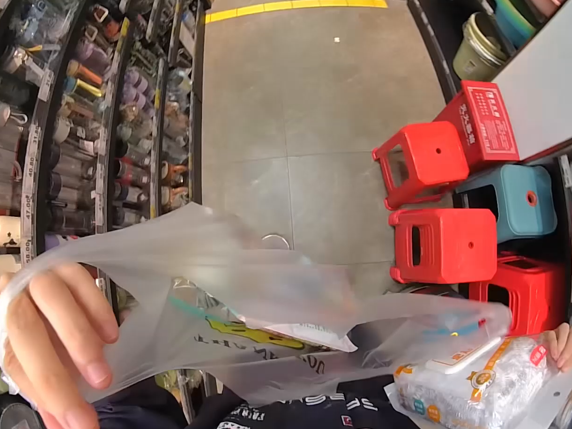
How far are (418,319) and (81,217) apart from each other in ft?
2.859

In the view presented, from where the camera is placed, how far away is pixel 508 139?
0.973 m

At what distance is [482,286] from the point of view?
111.8 cm

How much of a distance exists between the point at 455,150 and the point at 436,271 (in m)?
0.559

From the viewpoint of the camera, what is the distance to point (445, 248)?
3.059 ft

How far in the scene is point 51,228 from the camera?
21.86 inches

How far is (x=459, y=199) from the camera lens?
4.731ft

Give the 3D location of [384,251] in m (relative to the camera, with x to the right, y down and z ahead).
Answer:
(0.556, 0.199, 1.542)

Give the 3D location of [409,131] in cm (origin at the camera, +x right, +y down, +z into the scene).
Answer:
(53.2, -36.6, 113.2)

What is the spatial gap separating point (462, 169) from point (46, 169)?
1500 mm

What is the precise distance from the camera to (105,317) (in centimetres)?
9.4

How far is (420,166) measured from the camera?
3.744 feet

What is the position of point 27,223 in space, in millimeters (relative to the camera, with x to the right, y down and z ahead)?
(-561, 0, 439)

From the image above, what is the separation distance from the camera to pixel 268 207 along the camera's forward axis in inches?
62.49

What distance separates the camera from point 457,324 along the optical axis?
26.5cm

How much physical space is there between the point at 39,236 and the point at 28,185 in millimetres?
124
